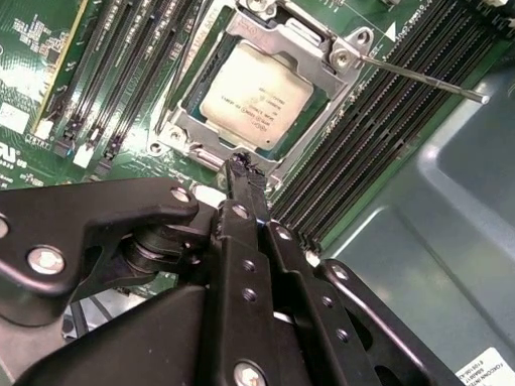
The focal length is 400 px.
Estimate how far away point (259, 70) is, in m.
0.178
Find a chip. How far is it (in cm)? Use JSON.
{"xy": [255, 99], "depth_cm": 18.4}
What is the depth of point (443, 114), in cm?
19.9
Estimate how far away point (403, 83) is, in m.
0.186
